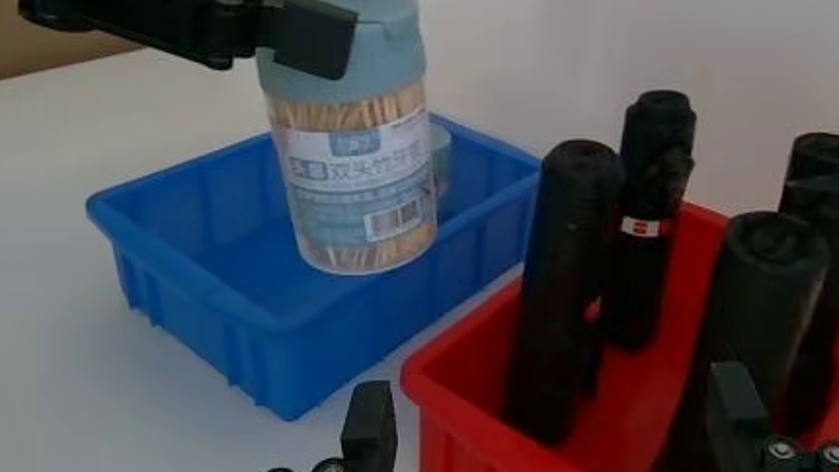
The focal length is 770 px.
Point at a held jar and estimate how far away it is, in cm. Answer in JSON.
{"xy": [354, 174], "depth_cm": 22.4}
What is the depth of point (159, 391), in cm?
41.2
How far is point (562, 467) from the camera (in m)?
0.303
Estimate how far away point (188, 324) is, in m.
0.423
